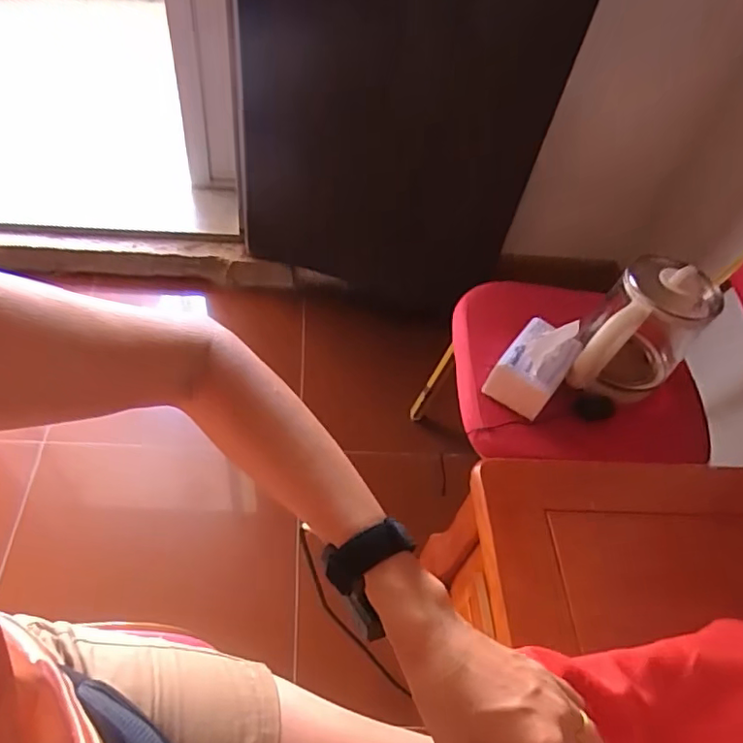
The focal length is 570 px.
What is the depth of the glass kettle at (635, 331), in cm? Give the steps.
Opposite edges: (693, 265), (590, 395)
Real span ~ 25.7 cm
Span in the image = sqrt((693 - 590)**2 + (395 - 265)**2) = 166 px
Distance = focal length * real span / span in the image = 570 * 25.7 / 166 = 88.2 cm
